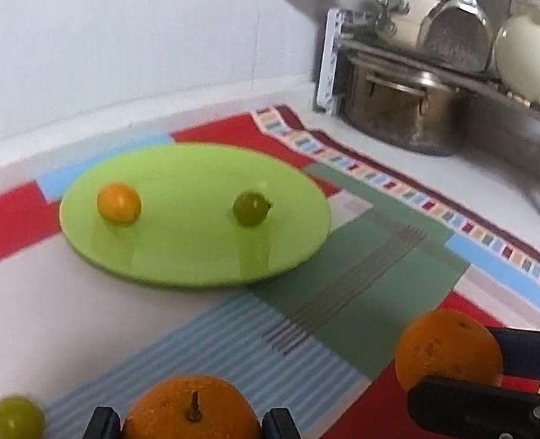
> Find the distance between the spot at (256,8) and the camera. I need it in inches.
about 19.7 inches
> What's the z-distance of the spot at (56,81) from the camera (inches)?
about 13.7 inches
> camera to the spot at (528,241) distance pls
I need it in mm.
about 419 millimetres
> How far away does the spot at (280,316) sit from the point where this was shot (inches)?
about 10.5 inches
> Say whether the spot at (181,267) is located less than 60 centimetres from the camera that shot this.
yes
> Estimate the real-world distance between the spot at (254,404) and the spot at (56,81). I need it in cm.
about 32.1 centimetres
